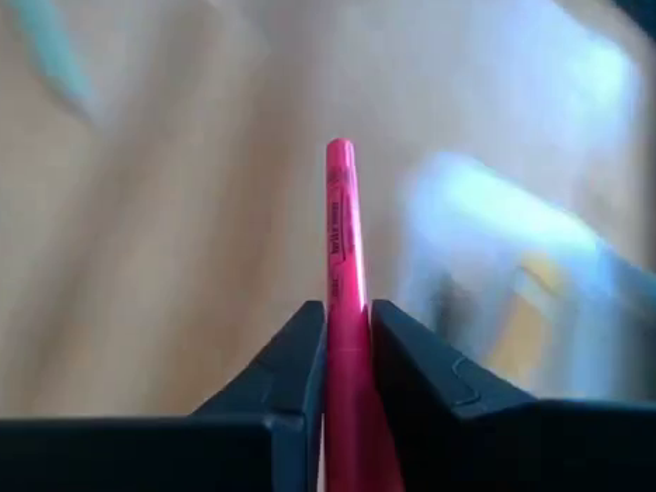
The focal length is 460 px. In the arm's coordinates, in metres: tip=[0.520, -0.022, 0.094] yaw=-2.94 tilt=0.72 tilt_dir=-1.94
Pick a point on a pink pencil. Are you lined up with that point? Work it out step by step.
Pink pencil: at (340, 267)
Spot straight below the gripper: (224, 331)
Error right in the image ≈ -0.003 m
Error up in the image ≈ 0.011 m
Image right, in the arm's axes = (cos(yaw), sin(yaw)) = (cos(-2.94), sin(-2.94)) = (-0.980, -0.200)
Image up, in the arm's axes = (-sin(yaw), cos(yaw)) = (0.200, -0.980)
Move = error right × image right + error up × image up = -0.003 × (-0.980, -0.200) + 0.011 × (0.200, -0.980) = (0.005, -0.010) m
New position = tip + move = (0.520, -0.022) + (0.005, -0.010) = (0.525, -0.032) m
Distance to move = √(0.005² + (-0.010)²) = 0.011 m
Lined up (within 0.02 m)? 0.011 < 0.02, so yes
